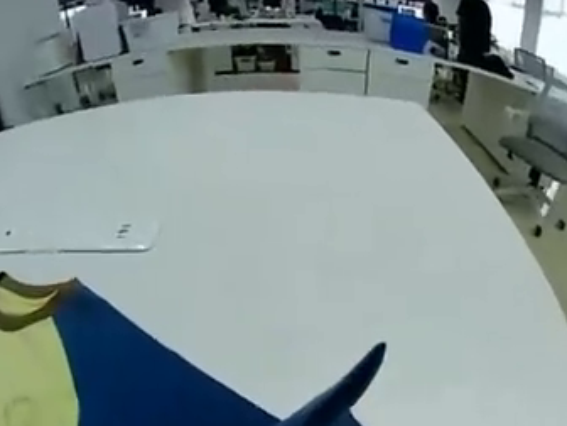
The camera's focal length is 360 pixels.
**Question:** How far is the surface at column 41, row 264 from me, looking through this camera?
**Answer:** It's 33.9 centimetres away.

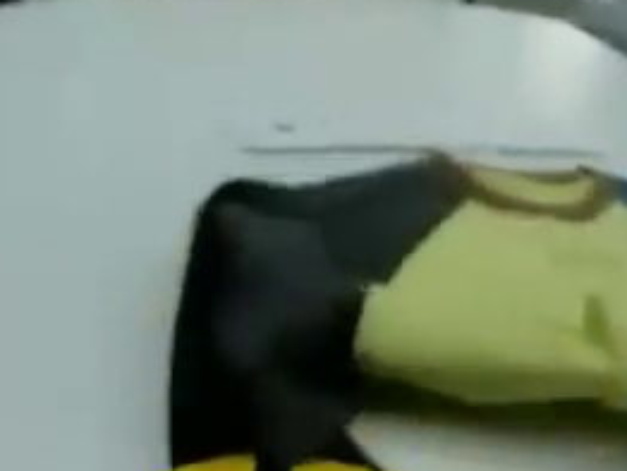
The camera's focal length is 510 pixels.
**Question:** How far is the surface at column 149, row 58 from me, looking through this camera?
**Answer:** It's 43.5 centimetres away.

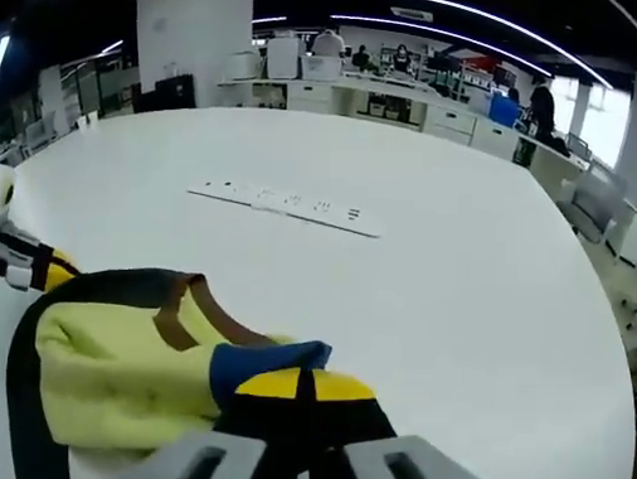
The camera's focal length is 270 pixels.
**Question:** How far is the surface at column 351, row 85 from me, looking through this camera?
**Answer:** It's 196.9 centimetres away.

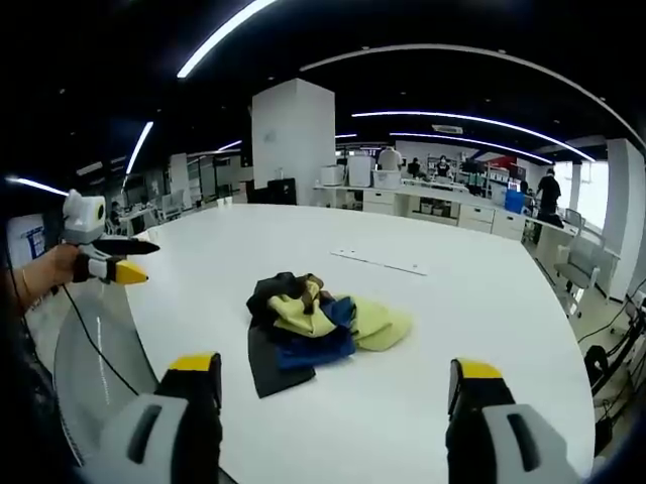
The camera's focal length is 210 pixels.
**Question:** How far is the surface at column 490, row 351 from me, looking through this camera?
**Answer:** It's 27.2 centimetres away.

